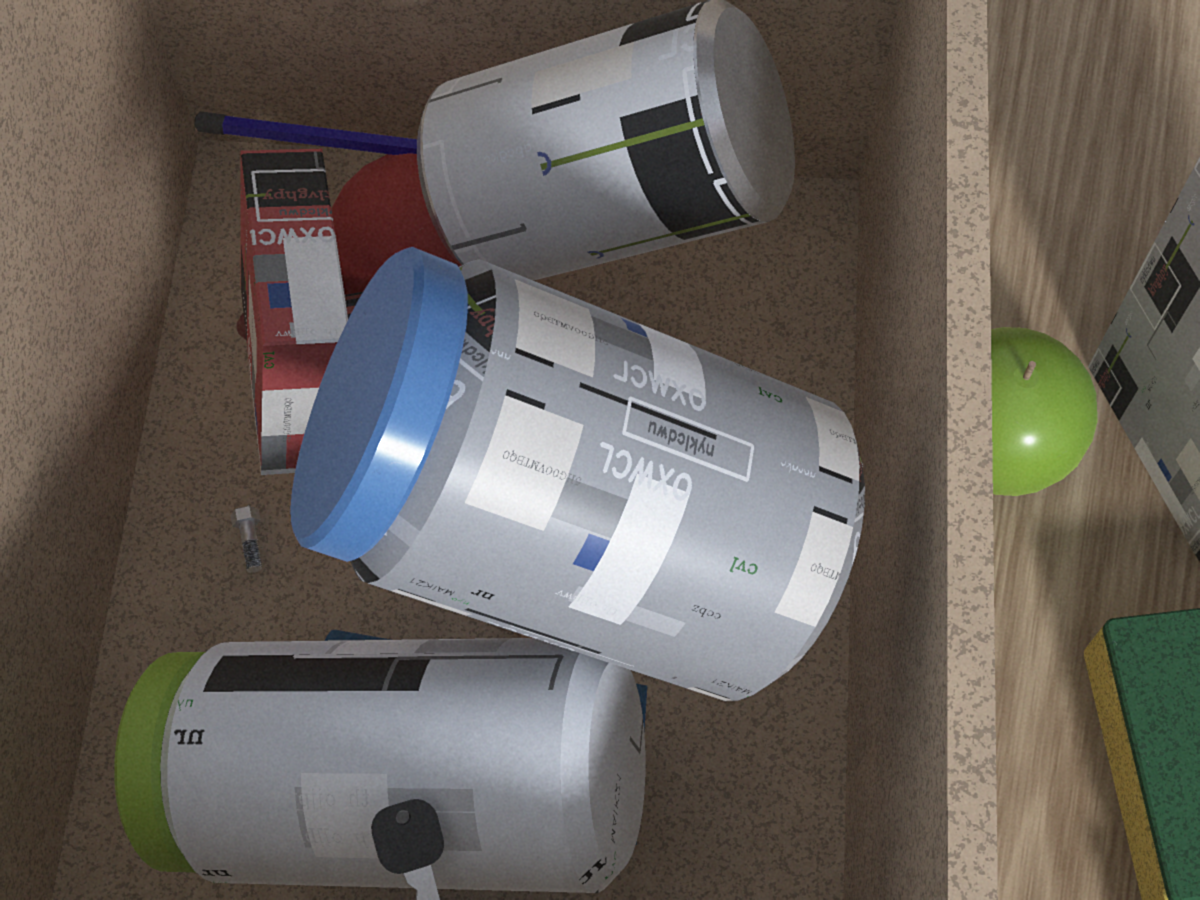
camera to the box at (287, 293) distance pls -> Approx. 584 mm.
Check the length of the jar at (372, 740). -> Approx. 154 mm.
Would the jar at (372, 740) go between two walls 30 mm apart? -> No.
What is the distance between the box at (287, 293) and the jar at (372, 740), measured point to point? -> Approx. 156 mm.
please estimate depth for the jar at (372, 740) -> Approx. 507 mm.
